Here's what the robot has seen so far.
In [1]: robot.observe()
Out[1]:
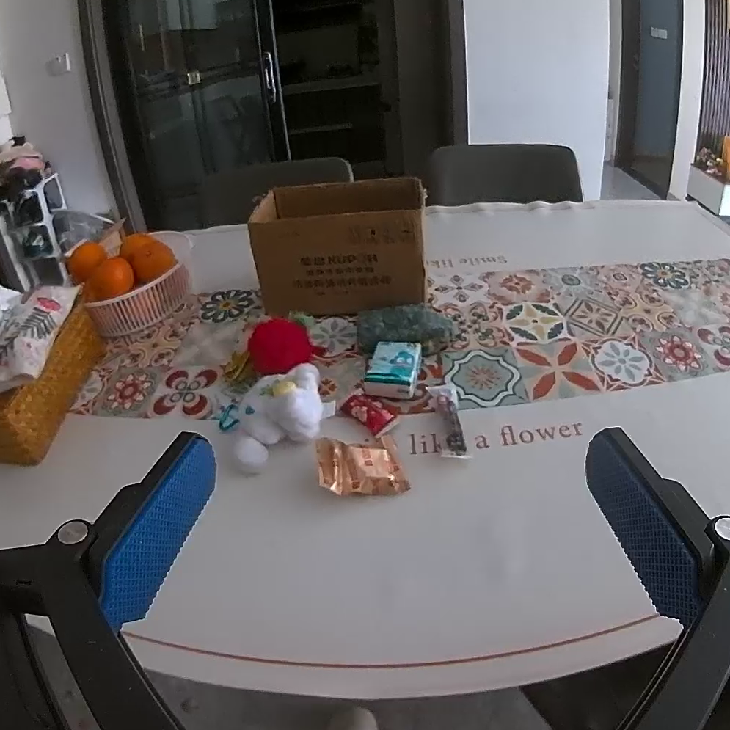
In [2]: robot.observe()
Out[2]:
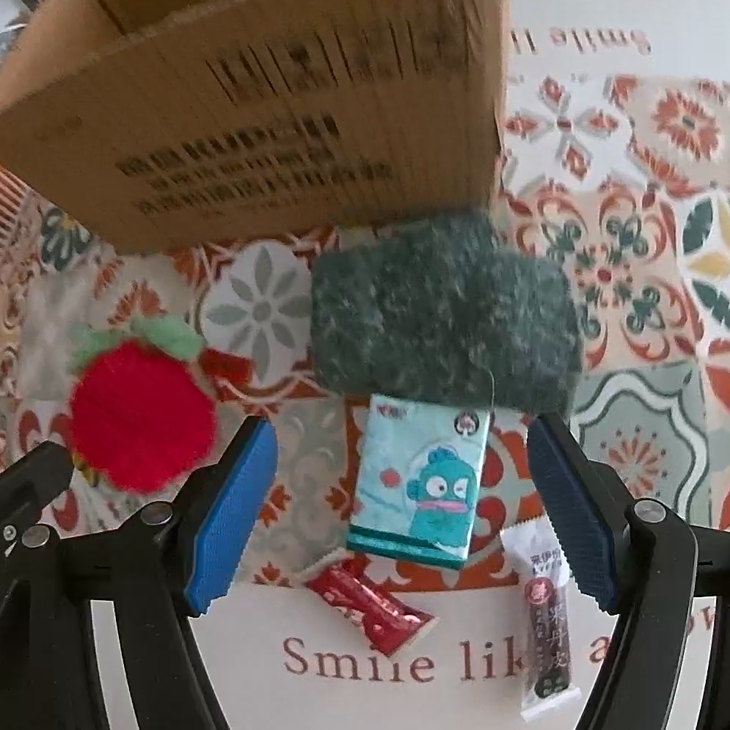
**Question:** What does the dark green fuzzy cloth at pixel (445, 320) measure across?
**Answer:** around 12.5 centimeters

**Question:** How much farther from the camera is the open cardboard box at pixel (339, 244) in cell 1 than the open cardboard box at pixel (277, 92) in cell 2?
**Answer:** 44.1 centimeters

